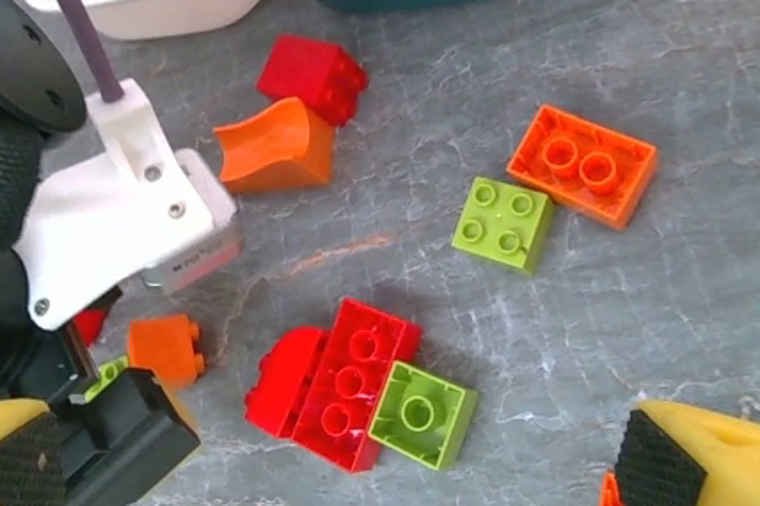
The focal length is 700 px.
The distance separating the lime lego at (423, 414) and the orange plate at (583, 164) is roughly twelve centimetres.
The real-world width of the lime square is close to three centimetres.
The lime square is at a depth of twenty-eight centimetres.
